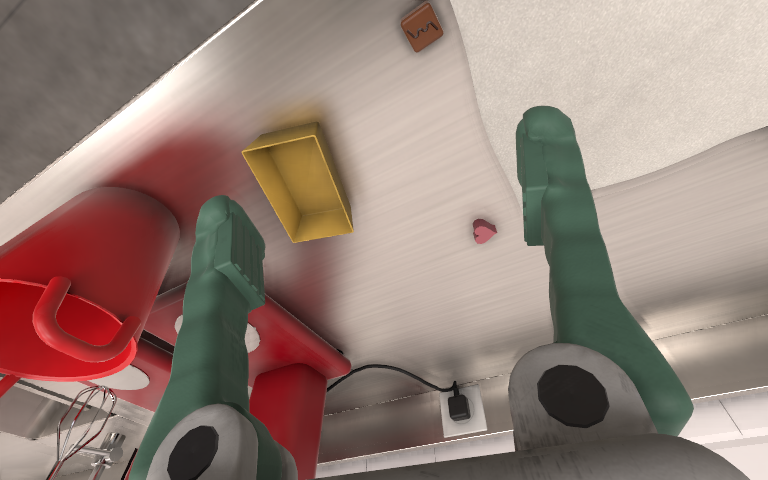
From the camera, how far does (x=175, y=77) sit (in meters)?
0.309

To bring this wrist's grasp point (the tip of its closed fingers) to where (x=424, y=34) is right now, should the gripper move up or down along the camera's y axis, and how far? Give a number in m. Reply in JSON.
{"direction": "up", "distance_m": 0.137}

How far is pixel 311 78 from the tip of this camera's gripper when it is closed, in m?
0.220

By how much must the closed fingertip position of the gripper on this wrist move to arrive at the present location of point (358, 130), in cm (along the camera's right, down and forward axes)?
(-2.2, -8.5, 20.7)

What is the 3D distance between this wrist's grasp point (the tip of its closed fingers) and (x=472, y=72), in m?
0.222

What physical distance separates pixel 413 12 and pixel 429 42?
24 millimetres

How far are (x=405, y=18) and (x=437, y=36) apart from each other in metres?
0.028

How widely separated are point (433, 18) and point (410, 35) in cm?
2.0

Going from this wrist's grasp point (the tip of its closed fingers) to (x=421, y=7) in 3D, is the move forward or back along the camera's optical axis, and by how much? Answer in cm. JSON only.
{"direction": "forward", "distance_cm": 12.7}

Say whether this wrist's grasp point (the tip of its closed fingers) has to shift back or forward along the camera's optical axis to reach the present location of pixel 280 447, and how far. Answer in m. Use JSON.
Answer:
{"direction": "back", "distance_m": 0.057}

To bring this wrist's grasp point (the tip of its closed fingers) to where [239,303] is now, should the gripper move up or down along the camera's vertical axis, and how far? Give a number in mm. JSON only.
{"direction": "down", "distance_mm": 40}

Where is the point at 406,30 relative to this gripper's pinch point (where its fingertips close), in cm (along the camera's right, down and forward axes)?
(2.0, -13.9, 13.6)

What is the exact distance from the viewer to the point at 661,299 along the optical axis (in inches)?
20.29

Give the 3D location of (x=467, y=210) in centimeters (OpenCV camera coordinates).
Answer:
(9.6, -3.4, 40.6)

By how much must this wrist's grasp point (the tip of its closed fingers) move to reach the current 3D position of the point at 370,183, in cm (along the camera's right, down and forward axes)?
(-1.2, -4.1, 24.8)

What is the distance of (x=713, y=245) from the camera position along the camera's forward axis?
44.1 centimetres

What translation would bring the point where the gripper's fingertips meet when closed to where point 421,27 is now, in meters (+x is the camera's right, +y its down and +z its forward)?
(0.031, -0.141, 0.135)

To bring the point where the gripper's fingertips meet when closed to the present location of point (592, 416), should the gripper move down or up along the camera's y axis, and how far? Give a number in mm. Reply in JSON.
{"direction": "down", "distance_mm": 45}

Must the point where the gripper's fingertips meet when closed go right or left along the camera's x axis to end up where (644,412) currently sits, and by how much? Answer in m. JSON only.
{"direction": "right", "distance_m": 0.038}

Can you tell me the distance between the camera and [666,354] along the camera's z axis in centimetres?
56.6
